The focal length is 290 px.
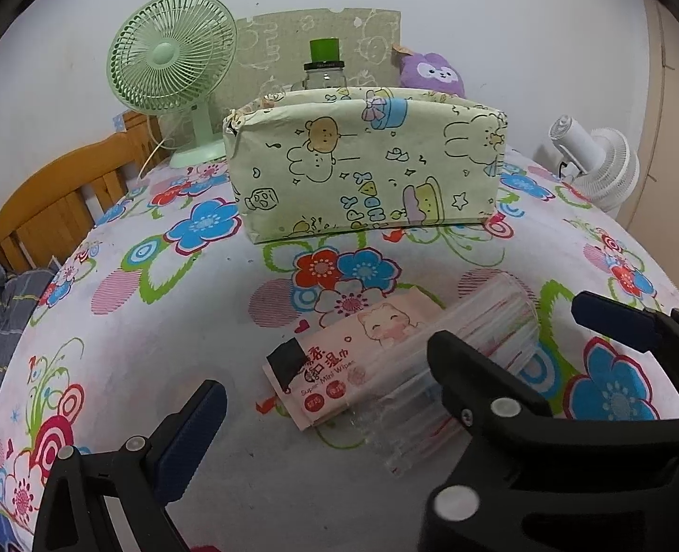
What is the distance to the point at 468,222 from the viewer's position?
0.727 feet

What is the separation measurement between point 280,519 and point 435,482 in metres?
0.062

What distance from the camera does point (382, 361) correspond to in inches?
4.68

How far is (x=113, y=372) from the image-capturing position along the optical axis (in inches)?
5.18

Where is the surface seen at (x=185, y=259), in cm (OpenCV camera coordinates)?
(-12.4, -1.5, 21.1)

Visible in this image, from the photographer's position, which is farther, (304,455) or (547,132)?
(547,132)

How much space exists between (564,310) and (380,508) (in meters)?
0.162

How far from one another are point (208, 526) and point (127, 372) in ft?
0.339

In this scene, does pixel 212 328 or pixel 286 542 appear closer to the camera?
pixel 286 542

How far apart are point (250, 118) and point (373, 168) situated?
0.085m

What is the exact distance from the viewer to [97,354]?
0.464 ft

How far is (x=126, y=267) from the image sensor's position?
0.215 m

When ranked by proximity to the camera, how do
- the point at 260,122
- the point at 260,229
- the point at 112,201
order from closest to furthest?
1. the point at 260,122
2. the point at 260,229
3. the point at 112,201

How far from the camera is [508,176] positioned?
317 mm

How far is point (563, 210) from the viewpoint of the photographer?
0.252 m

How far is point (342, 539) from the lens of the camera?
0.072 m

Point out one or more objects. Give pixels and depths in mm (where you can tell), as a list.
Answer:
- pink mini wipes pack [342, 362]: 125 mm
- wooden chair [54, 201]
- green lid [325, 50]: 391 mm
- clear plastic packet [473, 343]
- green desk fan [172, 65]
- pale yellow cartoon-print fabric box [364, 168]: 183 mm

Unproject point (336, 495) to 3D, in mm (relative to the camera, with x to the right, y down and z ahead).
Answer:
(-1, 83, 87)
